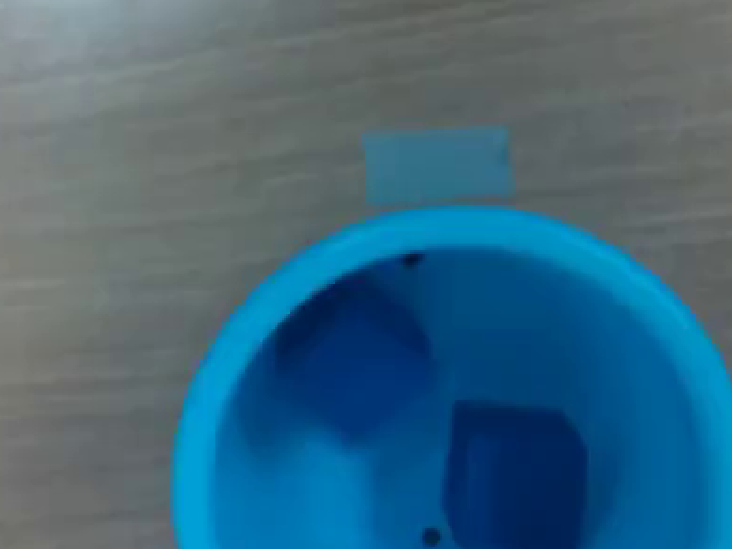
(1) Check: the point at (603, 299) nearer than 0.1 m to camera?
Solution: no
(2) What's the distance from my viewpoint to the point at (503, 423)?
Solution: The picture puts the point at (503, 423) at a depth of 0.264 m.
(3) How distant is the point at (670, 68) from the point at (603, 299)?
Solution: The distance from the point at (603, 299) to the point at (670, 68) is 0.083 m.
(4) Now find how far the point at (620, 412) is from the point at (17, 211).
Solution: The actual distance between the point at (17, 211) and the point at (620, 412) is close to 0.143 m.
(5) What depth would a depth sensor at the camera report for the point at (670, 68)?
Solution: The camera is separated from the point at (670, 68) by 0.268 m.
